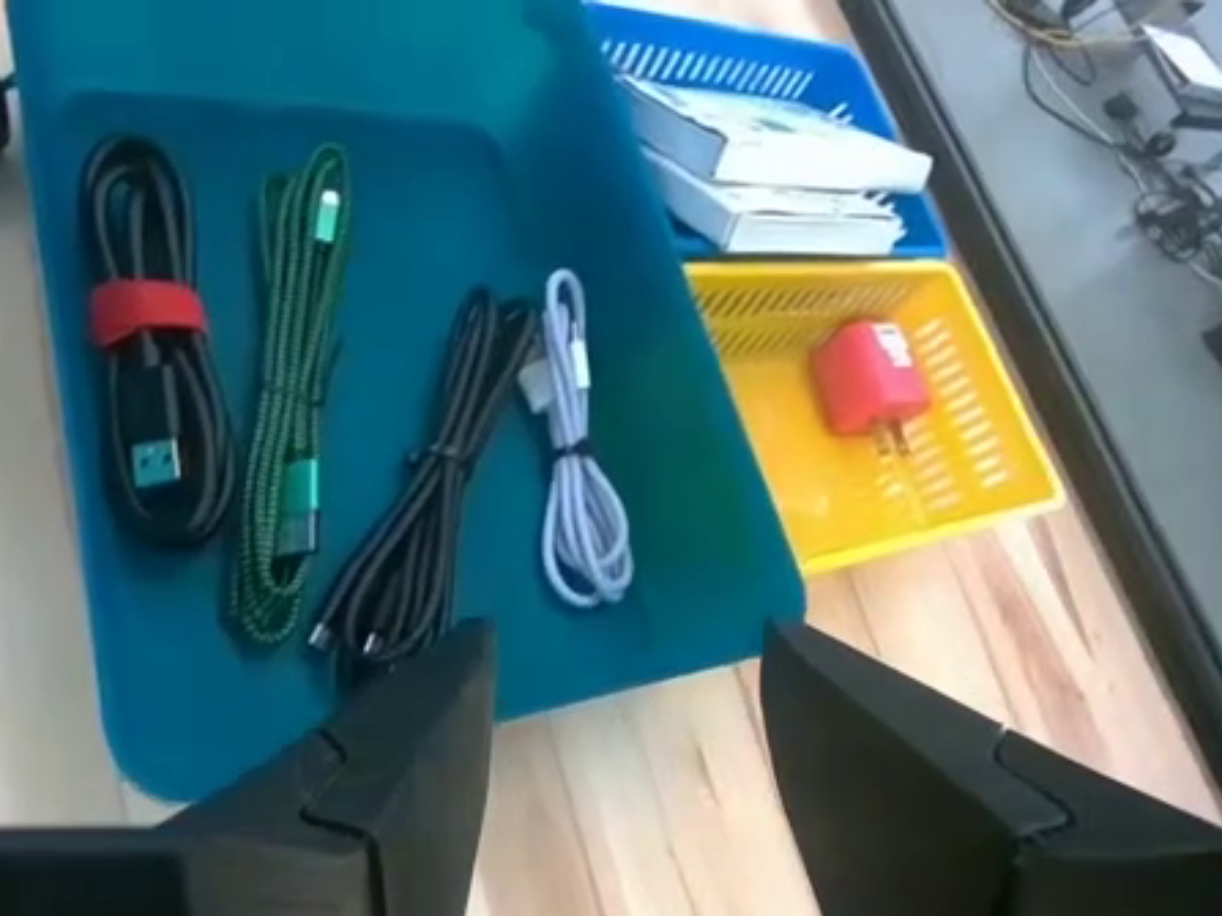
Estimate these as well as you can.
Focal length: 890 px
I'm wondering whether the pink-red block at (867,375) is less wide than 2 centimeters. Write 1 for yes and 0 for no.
0

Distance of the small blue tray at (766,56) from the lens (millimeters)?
Its depth is about 402 millimeters.

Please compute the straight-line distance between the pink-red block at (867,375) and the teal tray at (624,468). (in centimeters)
About 12.8 centimeters apart.

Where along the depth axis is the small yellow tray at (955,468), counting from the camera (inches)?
Roughly 15.2 inches from the viewpoint.

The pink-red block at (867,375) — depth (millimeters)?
Close to 380 millimeters.

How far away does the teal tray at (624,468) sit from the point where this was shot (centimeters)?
Depth: 32.8 centimeters.

